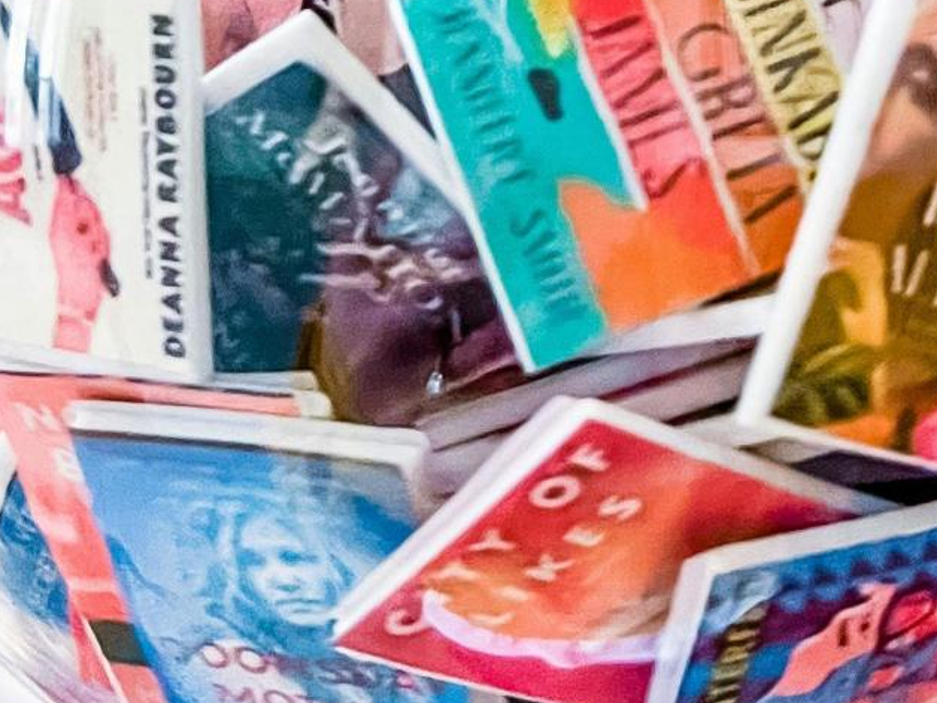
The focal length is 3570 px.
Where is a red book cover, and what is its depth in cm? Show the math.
Position in the image: (573, 557)
Edge pixels: (349, 651), (845, 490)
Span in pixels = √((845 - 349)² + (651 - 490)²) = 521 px
Real span ≈ 2.5 cm
Distance from the camera = focal length · real span / span in pixels = 3570 · 2.5 / 521 = 17.1 cm
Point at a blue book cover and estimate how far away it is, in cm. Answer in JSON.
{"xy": [894, 630], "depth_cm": 17.6}
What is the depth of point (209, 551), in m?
0.175
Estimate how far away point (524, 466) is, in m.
0.170
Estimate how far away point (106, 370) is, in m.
0.173
